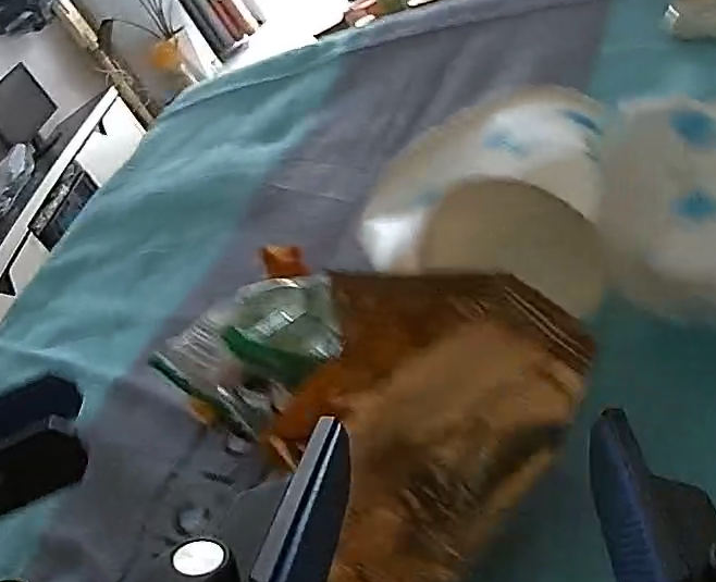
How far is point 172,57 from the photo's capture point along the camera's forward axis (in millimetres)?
3226

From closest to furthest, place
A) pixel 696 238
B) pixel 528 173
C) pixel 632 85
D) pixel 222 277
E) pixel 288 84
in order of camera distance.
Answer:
pixel 696 238 → pixel 528 173 → pixel 632 85 → pixel 222 277 → pixel 288 84

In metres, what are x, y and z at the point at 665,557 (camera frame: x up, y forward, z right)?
(-0.034, 0.072, 0.037)

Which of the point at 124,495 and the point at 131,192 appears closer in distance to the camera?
the point at 124,495

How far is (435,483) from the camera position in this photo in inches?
5.35

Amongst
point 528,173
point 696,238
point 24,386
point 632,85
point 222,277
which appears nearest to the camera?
point 696,238

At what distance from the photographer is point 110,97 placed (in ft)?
9.347

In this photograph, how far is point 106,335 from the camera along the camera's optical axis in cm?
31.4

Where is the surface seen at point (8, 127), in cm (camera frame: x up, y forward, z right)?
(66.7, 252.3, -152.4)

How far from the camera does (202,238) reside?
329 mm

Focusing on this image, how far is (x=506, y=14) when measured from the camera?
0.326 meters

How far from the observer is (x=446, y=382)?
141 mm

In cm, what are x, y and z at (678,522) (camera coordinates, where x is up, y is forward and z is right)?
(-3.2, 7.8, 4.2)

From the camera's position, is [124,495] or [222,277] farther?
[222,277]

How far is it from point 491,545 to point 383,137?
0.207 metres

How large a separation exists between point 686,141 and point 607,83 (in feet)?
0.371

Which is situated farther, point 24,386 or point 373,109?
point 373,109

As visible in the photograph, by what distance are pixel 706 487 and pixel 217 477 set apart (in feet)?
0.477

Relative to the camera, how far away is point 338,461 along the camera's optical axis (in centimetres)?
11.0

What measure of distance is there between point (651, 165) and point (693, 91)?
10.3 centimetres

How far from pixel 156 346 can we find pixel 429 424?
0.580 ft

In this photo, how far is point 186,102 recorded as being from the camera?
0.511 meters

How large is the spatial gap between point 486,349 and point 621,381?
0.040 m
